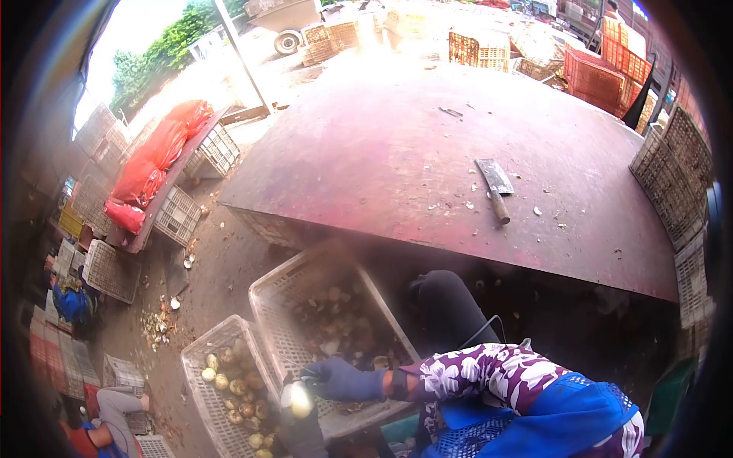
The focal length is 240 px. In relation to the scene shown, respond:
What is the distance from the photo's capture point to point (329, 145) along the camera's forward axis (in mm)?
770

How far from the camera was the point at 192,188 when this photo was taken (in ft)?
4.717

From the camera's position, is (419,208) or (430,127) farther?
(430,127)

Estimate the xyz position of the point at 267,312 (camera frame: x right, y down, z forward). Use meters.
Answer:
(-0.317, 0.230, 0.692)

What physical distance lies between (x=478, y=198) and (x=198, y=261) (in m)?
1.413

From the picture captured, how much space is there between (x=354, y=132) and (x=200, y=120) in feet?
4.175

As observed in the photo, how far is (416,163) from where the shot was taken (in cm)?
66.4

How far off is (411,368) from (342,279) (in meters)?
0.590

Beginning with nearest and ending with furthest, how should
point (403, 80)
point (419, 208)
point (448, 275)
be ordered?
point (448, 275), point (419, 208), point (403, 80)

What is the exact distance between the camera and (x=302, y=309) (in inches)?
34.85

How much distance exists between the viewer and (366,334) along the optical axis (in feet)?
2.590

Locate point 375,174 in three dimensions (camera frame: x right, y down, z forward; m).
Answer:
(0.031, -0.195, 0.669)

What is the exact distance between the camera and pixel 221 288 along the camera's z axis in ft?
3.321

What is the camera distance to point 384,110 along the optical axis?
827 millimetres

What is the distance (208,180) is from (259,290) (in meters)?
1.232

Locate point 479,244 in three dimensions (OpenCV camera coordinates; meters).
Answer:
(0.273, 0.007, 0.516)

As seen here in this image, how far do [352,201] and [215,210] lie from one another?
1123 mm

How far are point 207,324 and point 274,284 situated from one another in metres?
0.620

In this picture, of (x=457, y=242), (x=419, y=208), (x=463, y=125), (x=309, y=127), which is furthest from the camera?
(x=309, y=127)

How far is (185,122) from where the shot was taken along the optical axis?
1.110 metres

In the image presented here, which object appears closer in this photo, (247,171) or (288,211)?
(288,211)

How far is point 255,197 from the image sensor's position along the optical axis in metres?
0.715

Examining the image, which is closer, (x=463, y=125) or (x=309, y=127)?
(x=463, y=125)
